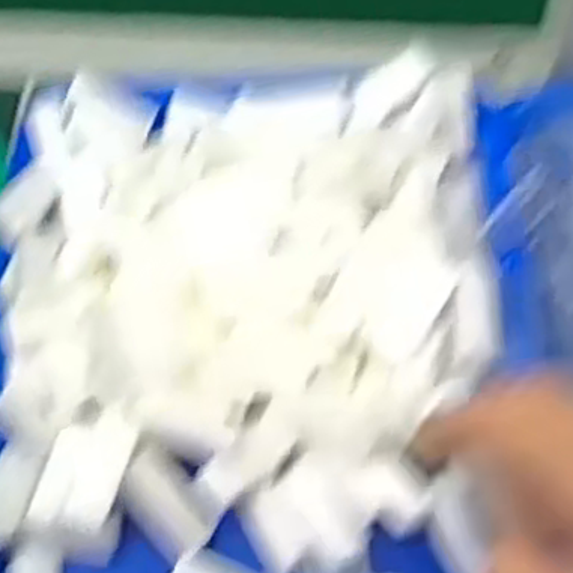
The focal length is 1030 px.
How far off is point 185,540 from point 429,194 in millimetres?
196

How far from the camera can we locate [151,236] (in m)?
0.471

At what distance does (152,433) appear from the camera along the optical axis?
0.429 metres

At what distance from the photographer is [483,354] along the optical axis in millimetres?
443

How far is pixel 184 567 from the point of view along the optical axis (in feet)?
1.405

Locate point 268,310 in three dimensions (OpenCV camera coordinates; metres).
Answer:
(-0.008, 0.011, 0.460)

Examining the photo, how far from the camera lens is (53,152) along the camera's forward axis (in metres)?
0.521

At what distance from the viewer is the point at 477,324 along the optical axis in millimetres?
448

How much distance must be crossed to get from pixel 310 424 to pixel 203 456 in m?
0.048

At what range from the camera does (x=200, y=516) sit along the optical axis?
1.435 ft

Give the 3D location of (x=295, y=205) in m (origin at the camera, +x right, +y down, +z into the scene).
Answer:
(0.004, -0.038, 0.491)

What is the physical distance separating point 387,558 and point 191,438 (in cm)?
9.5

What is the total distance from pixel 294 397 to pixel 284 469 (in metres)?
0.031

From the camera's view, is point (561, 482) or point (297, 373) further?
point (297, 373)

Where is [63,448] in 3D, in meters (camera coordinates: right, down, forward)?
(-0.094, 0.069, 0.437)

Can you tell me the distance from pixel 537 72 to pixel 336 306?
0.651 feet

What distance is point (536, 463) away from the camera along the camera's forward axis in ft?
1.099

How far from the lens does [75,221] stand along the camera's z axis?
0.506 m

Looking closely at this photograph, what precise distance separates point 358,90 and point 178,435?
0.665ft
